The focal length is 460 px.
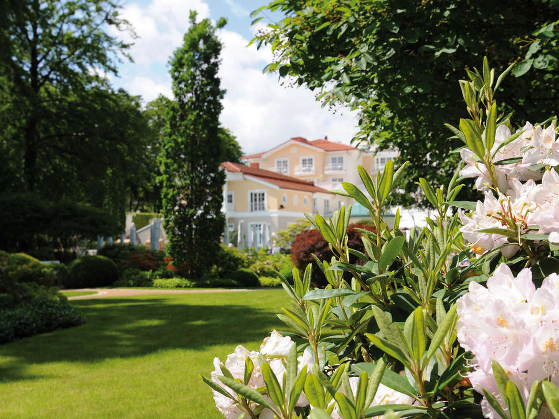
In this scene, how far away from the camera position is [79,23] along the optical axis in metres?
22.9

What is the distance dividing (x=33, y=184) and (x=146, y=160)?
5.34m

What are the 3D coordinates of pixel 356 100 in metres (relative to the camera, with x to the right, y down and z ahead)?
(1.01, -1.42, 5.96)

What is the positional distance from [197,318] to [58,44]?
18.8 meters

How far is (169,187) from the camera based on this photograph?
18016mm

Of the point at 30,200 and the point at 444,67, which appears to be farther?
the point at 30,200

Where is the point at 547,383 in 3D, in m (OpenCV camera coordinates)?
(0.36, 0.23, 0.60)

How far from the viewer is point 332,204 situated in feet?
140

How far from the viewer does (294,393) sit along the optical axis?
0.78m

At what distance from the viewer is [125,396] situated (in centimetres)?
488

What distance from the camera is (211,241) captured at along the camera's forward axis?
17781 mm

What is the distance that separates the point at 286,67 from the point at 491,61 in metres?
2.35

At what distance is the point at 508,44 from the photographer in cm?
463

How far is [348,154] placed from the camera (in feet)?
147

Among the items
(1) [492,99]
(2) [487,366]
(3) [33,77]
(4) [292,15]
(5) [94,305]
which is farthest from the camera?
(3) [33,77]

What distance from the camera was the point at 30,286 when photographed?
9984 millimetres

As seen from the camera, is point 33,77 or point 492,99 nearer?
point 492,99

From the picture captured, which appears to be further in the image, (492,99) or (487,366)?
(492,99)

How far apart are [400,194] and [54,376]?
11.6 m

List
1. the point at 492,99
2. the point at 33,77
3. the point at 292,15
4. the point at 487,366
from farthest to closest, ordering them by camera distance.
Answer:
1. the point at 33,77
2. the point at 292,15
3. the point at 492,99
4. the point at 487,366

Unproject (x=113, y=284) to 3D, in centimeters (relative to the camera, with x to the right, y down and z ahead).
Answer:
(-645, 291, 1775)

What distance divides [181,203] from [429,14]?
14852 millimetres

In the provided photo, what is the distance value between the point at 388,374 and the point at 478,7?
4.32 metres
